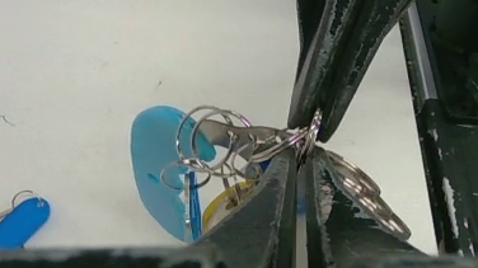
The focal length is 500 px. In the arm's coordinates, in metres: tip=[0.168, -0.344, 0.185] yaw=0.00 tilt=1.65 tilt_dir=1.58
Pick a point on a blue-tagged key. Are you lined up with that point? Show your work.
Blue-tagged key: pixel (14, 226)
Where the gripper would land if lowered straight down: (301, 157)
Offset right in the image: about -0.164 m
Offset up in the image: about 0.059 m, ignoring height (the point only appears below the landing spot because of the viewpoint)
Image right, in the arm's axes = (cos(yaw), sin(yaw)) = (cos(0.00), sin(0.00)) = (1.000, 0.000)
Image up, in the arm's axes = (-sin(yaw), cos(yaw)) = (0.000, 1.000)
Move = offset right * image right + offset up * image up = -0.164 * (1.000, 0.000) + 0.059 * (0.000, 1.000) = (-0.164, 0.059) m
Target = tip + move = (0.168, -0.344) + (-0.164, 0.059) = (0.004, -0.285) m
Length of the move = sqrt((-0.164)^2 + 0.059^2) = 0.174 m
Lined up (within 0.02 m)? 0.174 >= 0.02, so no
